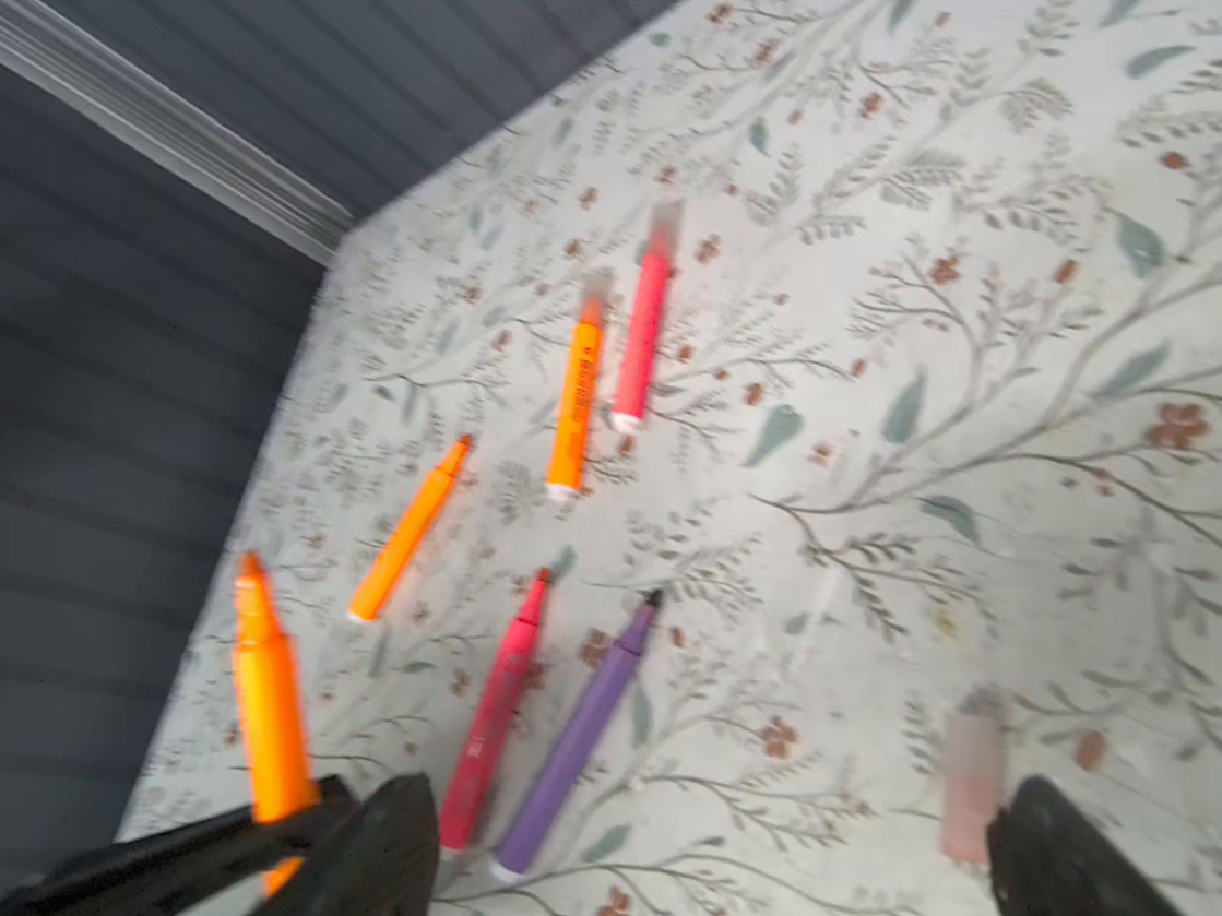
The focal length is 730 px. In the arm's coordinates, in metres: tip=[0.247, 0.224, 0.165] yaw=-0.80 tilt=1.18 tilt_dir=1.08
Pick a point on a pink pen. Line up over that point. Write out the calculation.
Pink pen: pixel (636, 372)
Where the gripper would land: (1048, 881)
Error right in the picture ≈ -0.146 m
Error up in the picture ≈ 0.213 m
Picture right, in the arm's axes = (cos(yaw), sin(yaw)) = (cos(-0.80), sin(-0.80)) = (0.697, -0.717)
Picture up, in the arm's axes = (-sin(yaw), cos(yaw)) = (0.717, 0.697)
Move = error right × picture right + error up × picture up = -0.146 × (0.697, -0.717) + 0.213 × (0.717, 0.697) = (0.051, 0.253) m
Target = tip + move = (0.247, 0.224) + (0.051, 0.253) = (0.298, 0.477) m
Distance to move = √(0.051² + 0.253²) = 0.258 m
Lined up already (within 0.02 m)? 0.258 ≥ 0.02, so no
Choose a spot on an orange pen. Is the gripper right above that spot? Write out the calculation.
Orange pen: pixel (388, 568)
Where the gripper would land: (1048, 881)
Error right in the picture ≈ -0.340 m
Error up in the picture ≈ 0.163 m
Picture right, in the arm's axes = (cos(yaw), sin(yaw)) = (cos(-0.80), sin(-0.80)) = (0.697, -0.717)
Picture up, in the arm's axes = (-sin(yaw), cos(yaw)) = (0.717, 0.697)
Move = error right × picture right + error up × picture up = -0.340 × (0.697, -0.717) + 0.163 × (0.717, 0.697) = (-0.120, 0.357) m
Target = tip + move = (0.247, 0.224) + (-0.120, 0.357) = (0.127, 0.581) m
Distance to move = √((-0.120)² + 0.357²) = 0.377 m
Lined up (within 0.02 m)? 0.377 ≥ 0.02, so no
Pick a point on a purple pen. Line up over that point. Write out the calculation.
Purple pen: pixel (620, 664)
Where the gripper would land: (1048, 881)
Error right in the picture ≈ -0.150 m
Error up in the picture ≈ 0.077 m
Picture right, in the arm's axes = (cos(yaw), sin(yaw)) = (cos(-0.80), sin(-0.80)) = (0.697, -0.717)
Picture up, in the arm's axes = (-sin(yaw), cos(yaw)) = (0.717, 0.697)
Move = error right × picture right + error up × picture up = -0.150 × (0.697, -0.717) + 0.077 × (0.717, 0.697) = (-0.049, 0.161) m
Target = tip + move = (0.247, 0.224) + (-0.049, 0.161) = (0.198, 0.385) m
Distance to move = √((-0.049)² + 0.161²) = 0.168 m
Lined up already (within 0.02 m)? 0.168 ≥ 0.02, so no
